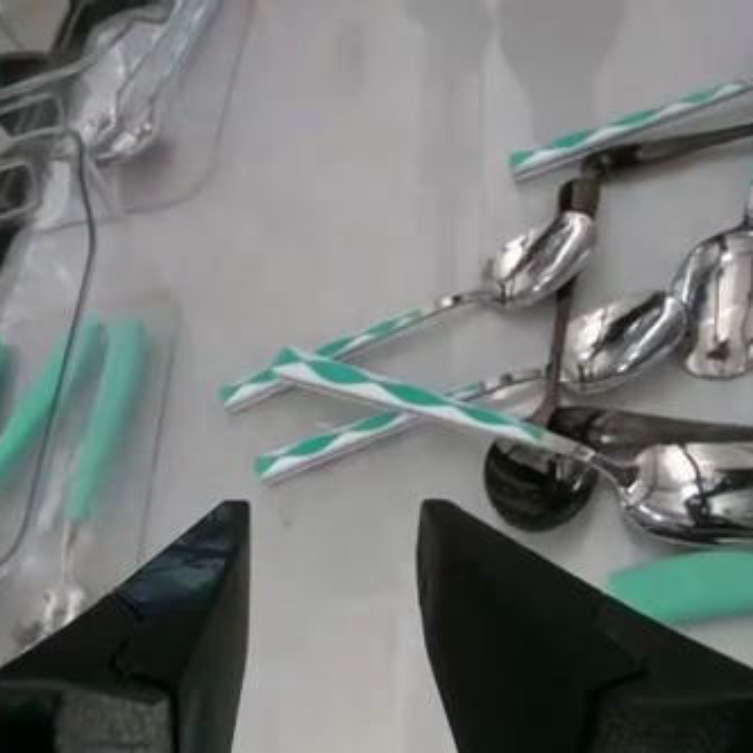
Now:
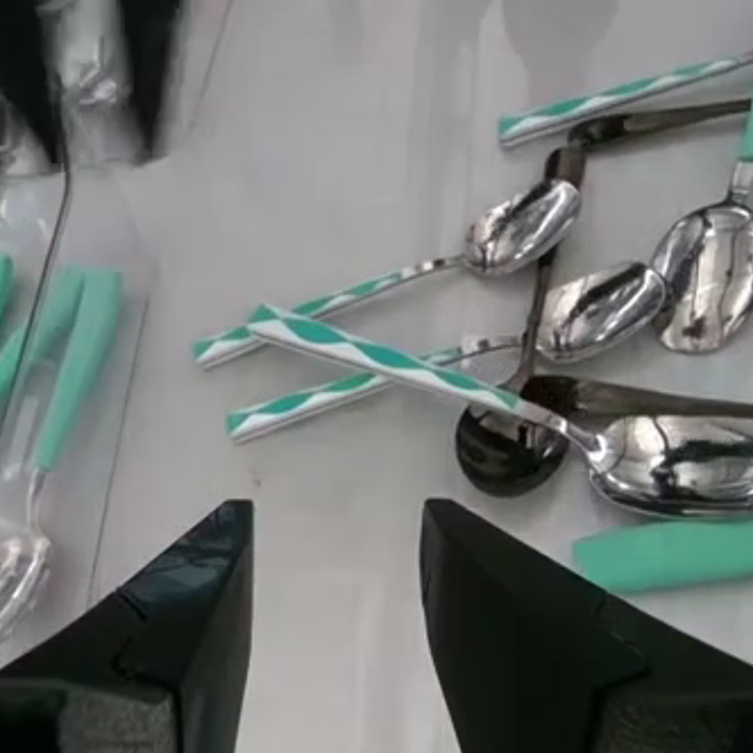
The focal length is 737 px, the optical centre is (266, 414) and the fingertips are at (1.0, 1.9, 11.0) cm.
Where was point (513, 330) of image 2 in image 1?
[536, 362]
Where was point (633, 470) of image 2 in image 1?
[666, 500]
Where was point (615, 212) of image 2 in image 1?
[632, 240]
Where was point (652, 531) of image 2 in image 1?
[688, 562]
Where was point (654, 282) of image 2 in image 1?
[675, 309]
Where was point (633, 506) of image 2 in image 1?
[668, 537]
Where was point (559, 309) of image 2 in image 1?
[580, 340]
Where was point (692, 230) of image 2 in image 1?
[710, 255]
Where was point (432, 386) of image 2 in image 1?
[457, 422]
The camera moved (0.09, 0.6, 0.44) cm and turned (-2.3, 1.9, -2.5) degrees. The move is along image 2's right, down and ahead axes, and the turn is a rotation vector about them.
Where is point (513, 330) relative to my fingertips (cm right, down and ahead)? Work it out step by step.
Same point in image 1: (536, 362)
Lens distortion: small, but there's too little parallax to triangulate reliably
Depth ≈ 29.8 cm
Right of the camera = (x − centre x) × depth ÷ focal length = (513 − 266) × 29.8 ÷ 737 = 10.0 cm
Down from the camera = (y − centre y) × depth ÷ focal length = (330 − 414) × 29.8 ÷ 737 = -3.4 cm
From the fingertips = (right, down, depth) − fingertips = (10.0, -3.4, 29.8) − (1.0, 1.9, 11.0) = (9.0, -5.3, 18.8) cm
Between the fingers? no
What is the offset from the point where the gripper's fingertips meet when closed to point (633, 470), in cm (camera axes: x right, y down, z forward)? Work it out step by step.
Same point in image 1: (666, 500)
Lens distortion: small, but there's too little parallax to triangulate reliably
Depth ≈ 24.4 cm
Right of the camera ≈ 12.3 cm
Down from the camera ≈ 1.9 cm
From the fingertips = (right, down, depth) − fingertips = (12.3, 1.9, 24.4) − (1.0, 1.9, 11.0) = (11.3, 0.0, 13.4) cm
Between the fingers? no
